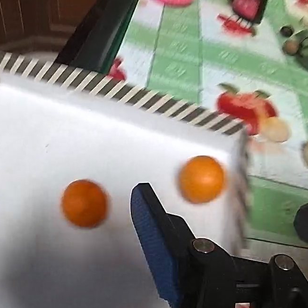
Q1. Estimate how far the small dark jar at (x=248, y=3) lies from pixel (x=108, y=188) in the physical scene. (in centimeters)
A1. I'd say 38.3 cm.

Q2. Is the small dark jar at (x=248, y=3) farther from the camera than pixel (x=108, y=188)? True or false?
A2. true

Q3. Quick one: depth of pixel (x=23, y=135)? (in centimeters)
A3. The depth is 21.1 cm.

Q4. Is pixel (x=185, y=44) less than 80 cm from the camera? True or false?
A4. true

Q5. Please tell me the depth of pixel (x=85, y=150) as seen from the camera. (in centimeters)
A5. Roughly 21.9 cm.

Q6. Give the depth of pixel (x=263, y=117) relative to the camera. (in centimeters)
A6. Its depth is about 30.2 cm.

